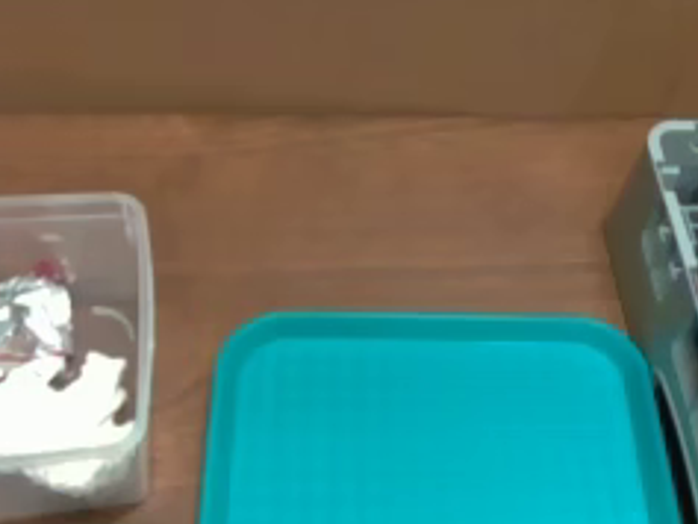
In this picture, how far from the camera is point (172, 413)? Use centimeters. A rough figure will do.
65 cm
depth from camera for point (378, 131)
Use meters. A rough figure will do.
0.82 m
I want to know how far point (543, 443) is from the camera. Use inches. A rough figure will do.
25 in
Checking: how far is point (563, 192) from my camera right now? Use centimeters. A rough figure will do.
78 cm
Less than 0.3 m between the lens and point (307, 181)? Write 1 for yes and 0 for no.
0
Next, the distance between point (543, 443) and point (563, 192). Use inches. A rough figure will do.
9 in
